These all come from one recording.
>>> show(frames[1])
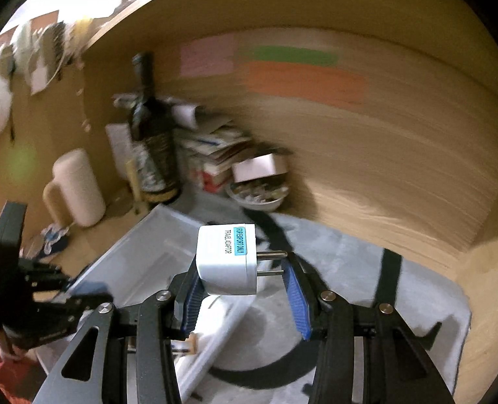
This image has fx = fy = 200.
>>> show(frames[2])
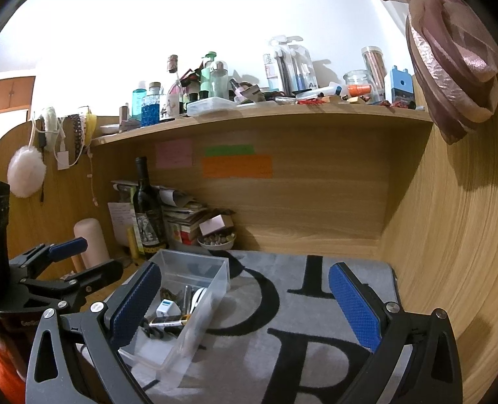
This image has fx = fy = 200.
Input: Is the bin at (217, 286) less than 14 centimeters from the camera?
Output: no
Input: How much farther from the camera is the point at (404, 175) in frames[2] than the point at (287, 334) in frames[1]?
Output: 14 centimeters
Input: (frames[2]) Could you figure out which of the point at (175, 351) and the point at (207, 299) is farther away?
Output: the point at (207, 299)
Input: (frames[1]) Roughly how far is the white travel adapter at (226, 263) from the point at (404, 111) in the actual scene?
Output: 32 centimeters
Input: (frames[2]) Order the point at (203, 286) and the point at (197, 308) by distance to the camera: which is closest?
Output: the point at (197, 308)
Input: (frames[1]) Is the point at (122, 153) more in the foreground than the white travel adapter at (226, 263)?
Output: no
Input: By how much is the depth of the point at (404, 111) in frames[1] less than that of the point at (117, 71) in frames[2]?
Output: 39 centimeters
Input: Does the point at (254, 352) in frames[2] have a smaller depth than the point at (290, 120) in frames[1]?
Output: yes
